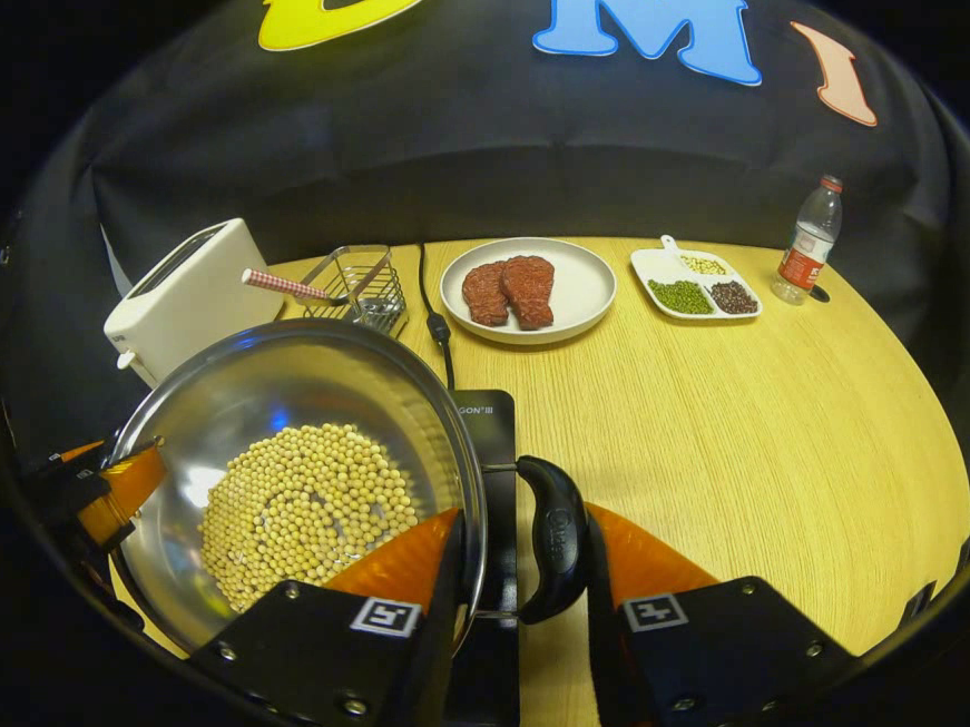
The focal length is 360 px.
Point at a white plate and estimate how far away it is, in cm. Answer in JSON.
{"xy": [583, 291], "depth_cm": 41.4}
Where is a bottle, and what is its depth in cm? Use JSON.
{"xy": [801, 254], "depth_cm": 34.3}
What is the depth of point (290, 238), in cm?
49.4
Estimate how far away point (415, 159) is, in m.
0.408
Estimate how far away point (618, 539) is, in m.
0.107
